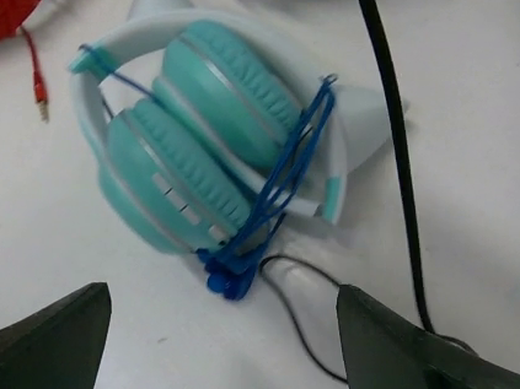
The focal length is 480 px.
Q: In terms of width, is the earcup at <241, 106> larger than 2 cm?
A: Yep
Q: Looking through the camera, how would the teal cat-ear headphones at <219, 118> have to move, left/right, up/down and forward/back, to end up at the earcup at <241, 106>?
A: 1.1 cm to the right, 0.5 cm up and 0.3 cm back
